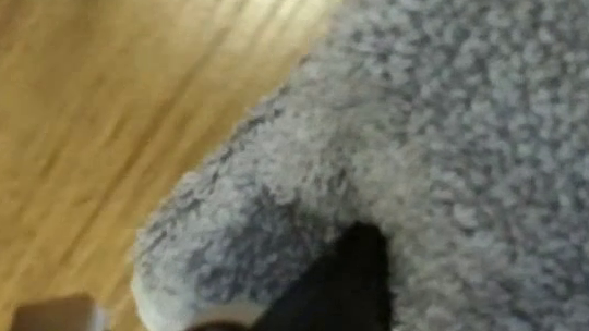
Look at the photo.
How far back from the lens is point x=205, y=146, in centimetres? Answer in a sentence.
Point x=205, y=146 appears at a camera distance of 18.0 cm.
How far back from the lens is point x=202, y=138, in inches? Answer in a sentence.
Point x=202, y=138 appears at a camera distance of 7.1 in.
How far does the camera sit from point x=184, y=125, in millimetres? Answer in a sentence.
Point x=184, y=125 lies at roughly 179 mm from the camera.
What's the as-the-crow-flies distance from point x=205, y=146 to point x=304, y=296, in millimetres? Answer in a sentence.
Taking depth into account, point x=205, y=146 and point x=304, y=296 are 67 mm apart.
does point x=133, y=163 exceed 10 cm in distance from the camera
Yep
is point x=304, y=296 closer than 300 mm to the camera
Yep
